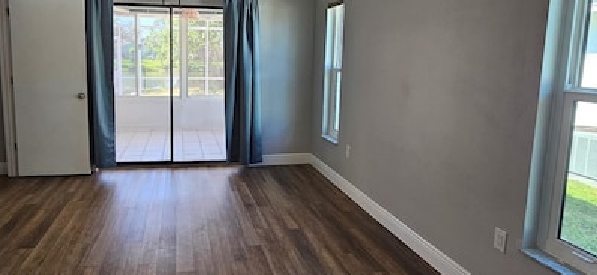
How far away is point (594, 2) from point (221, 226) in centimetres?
264

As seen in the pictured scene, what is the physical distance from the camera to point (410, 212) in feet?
10.2

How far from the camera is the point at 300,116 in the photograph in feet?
16.8

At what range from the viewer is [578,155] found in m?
1.96

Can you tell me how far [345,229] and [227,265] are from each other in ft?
3.55

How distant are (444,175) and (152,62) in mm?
5672

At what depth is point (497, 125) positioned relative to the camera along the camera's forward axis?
89.3 inches

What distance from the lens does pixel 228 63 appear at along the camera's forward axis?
4.61 meters

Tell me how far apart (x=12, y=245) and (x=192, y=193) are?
5.21 feet

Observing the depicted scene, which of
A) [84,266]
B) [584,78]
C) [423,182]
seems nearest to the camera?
[584,78]

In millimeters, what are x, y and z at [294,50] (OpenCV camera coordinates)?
(-66, -1075, 4901)

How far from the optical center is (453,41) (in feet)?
8.45

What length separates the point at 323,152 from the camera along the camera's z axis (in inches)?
189

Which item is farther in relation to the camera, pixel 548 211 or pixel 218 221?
pixel 218 221

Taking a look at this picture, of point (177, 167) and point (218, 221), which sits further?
point (177, 167)

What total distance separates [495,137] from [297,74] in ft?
9.86

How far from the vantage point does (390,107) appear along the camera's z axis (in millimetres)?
3312

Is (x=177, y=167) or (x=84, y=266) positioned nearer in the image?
(x=84, y=266)

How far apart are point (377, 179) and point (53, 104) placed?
3396mm

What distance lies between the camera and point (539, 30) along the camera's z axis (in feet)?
6.47

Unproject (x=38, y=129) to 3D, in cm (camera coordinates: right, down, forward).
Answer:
(-282, -8, 401)

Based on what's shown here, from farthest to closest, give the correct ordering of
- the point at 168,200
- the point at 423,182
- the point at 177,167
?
the point at 177,167
the point at 168,200
the point at 423,182

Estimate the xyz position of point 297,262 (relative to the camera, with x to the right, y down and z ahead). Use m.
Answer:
(-0.02, 0.82, 2.73)
